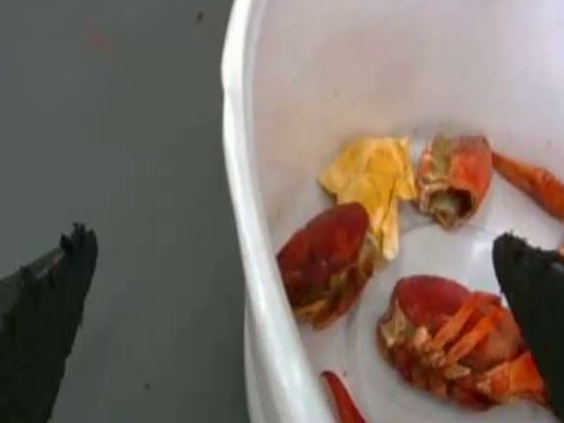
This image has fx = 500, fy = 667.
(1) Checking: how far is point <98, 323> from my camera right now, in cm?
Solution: 19.1 centimeters
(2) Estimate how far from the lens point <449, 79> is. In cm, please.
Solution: 22.4 centimeters
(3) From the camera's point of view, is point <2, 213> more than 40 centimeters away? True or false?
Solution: false
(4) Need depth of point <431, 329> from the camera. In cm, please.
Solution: 17.7 centimeters
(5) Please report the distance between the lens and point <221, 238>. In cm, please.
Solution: 22.1 centimeters
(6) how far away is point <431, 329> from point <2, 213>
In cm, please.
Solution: 17.3 centimeters
